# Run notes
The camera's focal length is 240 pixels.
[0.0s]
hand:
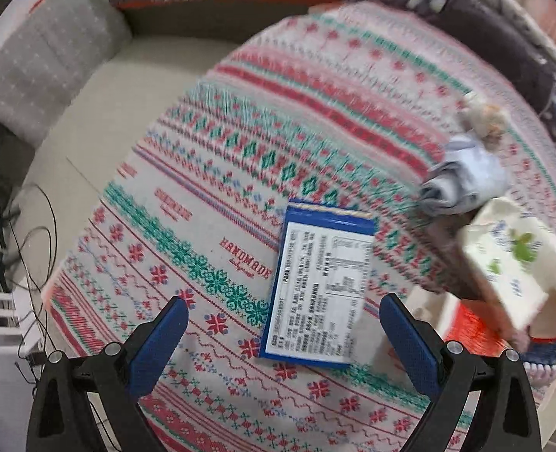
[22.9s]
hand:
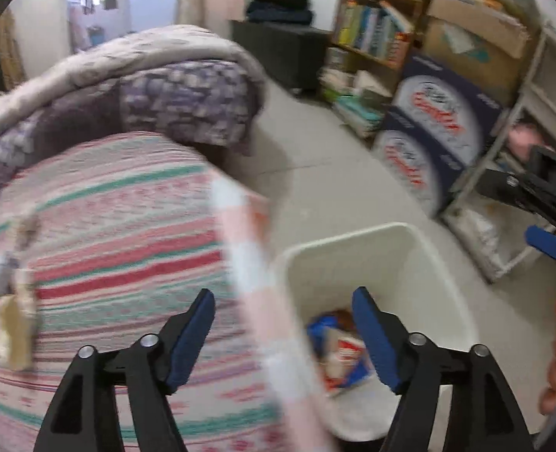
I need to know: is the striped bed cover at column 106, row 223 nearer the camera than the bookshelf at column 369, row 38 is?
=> yes
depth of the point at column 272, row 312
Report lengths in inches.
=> 8.4
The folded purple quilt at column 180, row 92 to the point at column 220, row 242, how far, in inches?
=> 14.1
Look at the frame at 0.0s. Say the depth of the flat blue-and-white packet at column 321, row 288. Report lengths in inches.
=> 5.3
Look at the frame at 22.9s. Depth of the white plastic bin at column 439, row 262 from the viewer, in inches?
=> 10.5
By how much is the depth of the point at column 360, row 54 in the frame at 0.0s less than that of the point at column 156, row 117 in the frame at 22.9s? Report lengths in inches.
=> 8.3
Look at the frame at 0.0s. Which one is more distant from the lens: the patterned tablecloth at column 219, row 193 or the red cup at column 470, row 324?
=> patterned tablecloth
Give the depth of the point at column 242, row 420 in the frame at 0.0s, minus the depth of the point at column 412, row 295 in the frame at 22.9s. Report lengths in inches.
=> -7.3
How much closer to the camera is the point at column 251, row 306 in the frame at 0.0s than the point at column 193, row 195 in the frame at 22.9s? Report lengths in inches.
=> 5.6
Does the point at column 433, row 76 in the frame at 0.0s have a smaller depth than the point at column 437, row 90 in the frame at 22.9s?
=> yes
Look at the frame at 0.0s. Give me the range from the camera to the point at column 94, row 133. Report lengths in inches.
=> 21.4
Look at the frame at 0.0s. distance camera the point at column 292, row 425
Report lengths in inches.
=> 5.1
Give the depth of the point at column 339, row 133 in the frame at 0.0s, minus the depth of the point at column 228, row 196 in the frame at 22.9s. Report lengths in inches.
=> -4.8
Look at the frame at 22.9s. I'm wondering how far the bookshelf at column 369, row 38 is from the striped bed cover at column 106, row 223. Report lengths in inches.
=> 43.8
